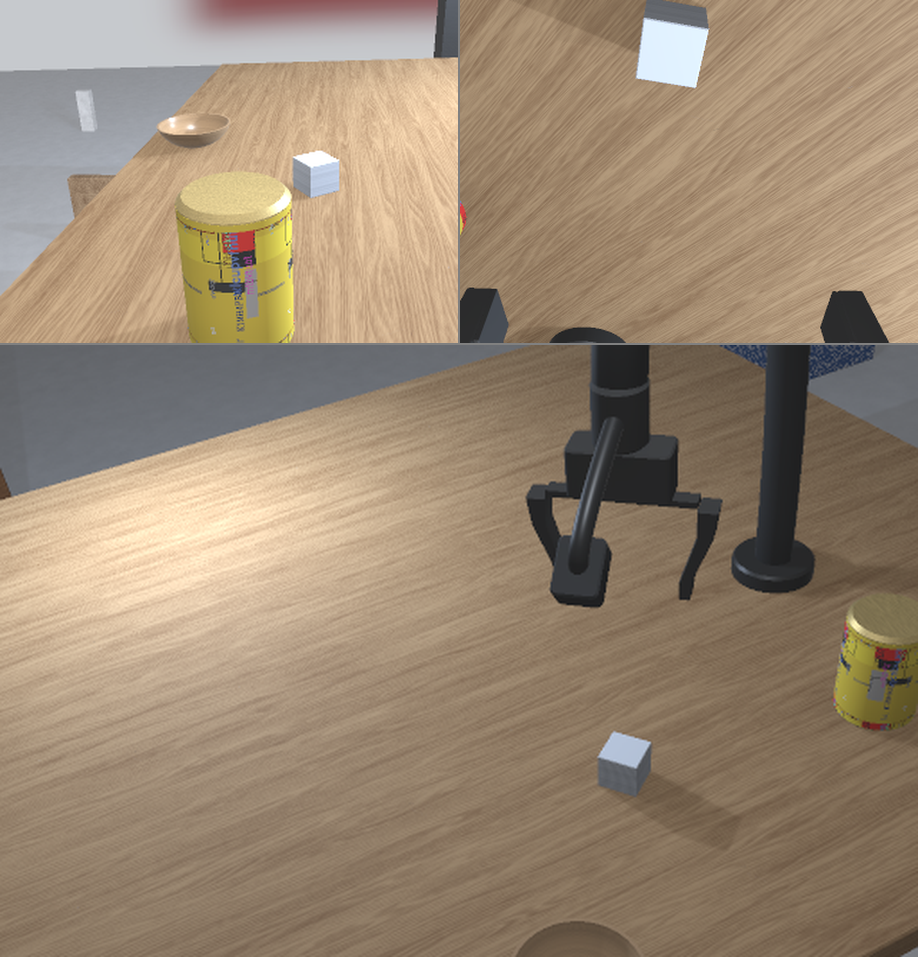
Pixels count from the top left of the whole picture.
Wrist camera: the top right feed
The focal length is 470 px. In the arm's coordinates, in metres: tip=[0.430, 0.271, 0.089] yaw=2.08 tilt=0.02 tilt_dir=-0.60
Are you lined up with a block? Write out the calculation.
Block: pixel (672, 43)
Where the gripper would land: (672, 51)
Gap right in the image ≈ -0.001 m
Gap up in the image ≈ 0.005 m
Image right, in the arm's axes = (cos(yaw), sin(yaw)) = (cos(2.08), sin(2.08)) = (-0.487, 0.873)
Image up, in the arm's axes = (-sin(yaw), cos(yaw)) = (-0.873, -0.487)
Move = gap right × image right + gap up × image up = -0.001 × (-0.487, 0.873) + 0.005 × (-0.873, -0.487) = (-0.004, -0.003) m
Goal = tip + move = (0.430, 0.271) + (-0.004, -0.003) = (0.426, 0.268) m
Distance to move = √((-0.004)² + (-0.003)²) = 0.005 m
Lined up (within 0.02 m)? 0.005 < 0.02, so yes
